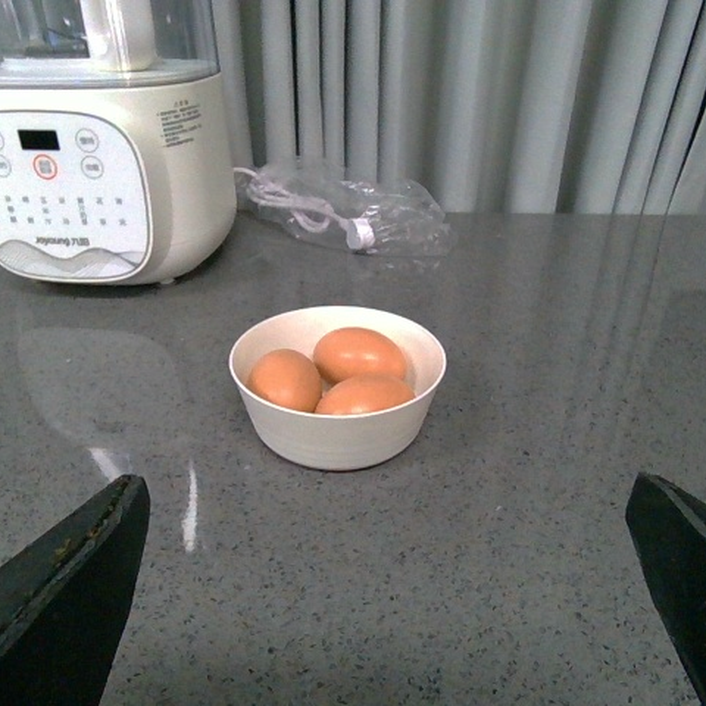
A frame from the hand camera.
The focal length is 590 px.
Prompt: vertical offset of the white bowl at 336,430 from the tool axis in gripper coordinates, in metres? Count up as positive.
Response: -0.097

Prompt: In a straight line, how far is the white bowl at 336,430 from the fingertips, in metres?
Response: 0.176

